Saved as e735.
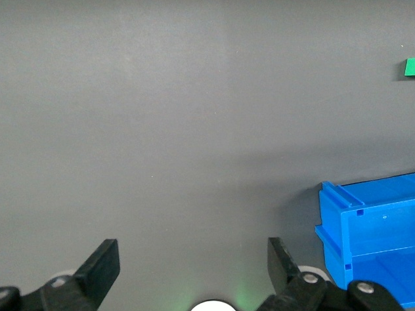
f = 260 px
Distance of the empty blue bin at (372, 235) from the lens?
24.8 inches
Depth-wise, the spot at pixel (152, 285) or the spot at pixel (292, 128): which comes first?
the spot at pixel (292, 128)
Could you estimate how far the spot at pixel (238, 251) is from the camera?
25.8 inches
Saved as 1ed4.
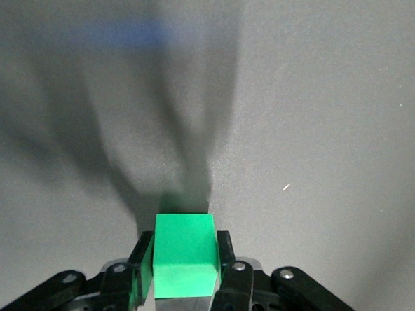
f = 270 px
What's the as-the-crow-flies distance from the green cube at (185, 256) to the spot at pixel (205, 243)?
0.5 inches
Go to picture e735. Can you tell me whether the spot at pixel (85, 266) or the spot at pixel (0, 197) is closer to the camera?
the spot at pixel (85, 266)
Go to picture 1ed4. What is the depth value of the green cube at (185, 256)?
5.4 inches
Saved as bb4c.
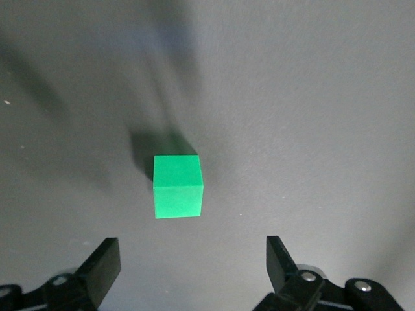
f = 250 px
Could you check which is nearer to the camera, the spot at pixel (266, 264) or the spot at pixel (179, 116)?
the spot at pixel (266, 264)
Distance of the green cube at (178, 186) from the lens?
6.9 inches
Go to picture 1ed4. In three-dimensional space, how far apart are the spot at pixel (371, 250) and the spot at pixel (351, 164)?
4.5 inches
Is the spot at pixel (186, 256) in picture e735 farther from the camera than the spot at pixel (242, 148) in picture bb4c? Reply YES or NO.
YES
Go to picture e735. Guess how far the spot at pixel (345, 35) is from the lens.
20.7 inches
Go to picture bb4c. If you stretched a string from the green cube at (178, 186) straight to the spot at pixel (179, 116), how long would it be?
1.9 inches
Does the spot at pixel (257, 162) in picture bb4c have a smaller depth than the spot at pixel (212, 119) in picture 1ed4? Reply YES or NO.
NO
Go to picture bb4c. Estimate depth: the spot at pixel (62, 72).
5.8 inches
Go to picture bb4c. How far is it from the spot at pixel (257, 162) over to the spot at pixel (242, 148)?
0.9 inches
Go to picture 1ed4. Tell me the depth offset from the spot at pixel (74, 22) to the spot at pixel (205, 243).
1.6 inches
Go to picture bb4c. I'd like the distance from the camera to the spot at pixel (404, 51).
6.6 inches
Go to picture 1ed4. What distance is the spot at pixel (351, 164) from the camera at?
6.8 inches
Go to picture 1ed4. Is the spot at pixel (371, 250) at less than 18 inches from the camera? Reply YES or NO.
YES
